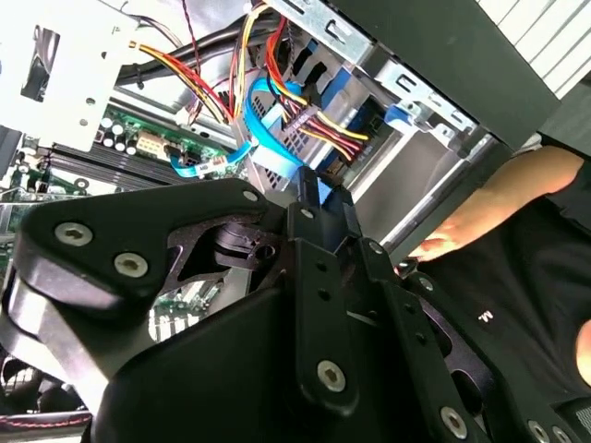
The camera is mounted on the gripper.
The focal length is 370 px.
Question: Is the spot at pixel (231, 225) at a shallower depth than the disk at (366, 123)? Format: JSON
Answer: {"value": true}

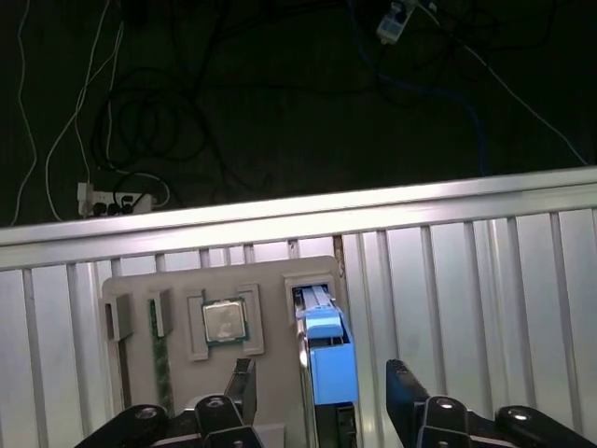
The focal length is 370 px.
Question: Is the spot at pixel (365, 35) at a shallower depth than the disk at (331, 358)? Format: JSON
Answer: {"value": false}

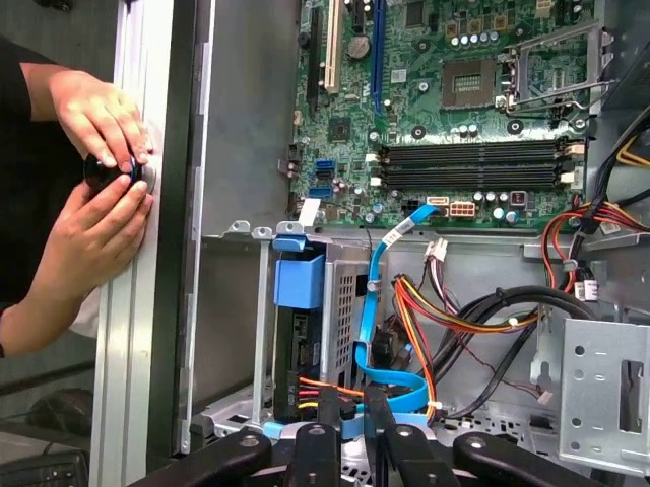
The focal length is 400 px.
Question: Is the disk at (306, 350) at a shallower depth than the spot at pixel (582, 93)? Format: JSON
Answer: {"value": true}

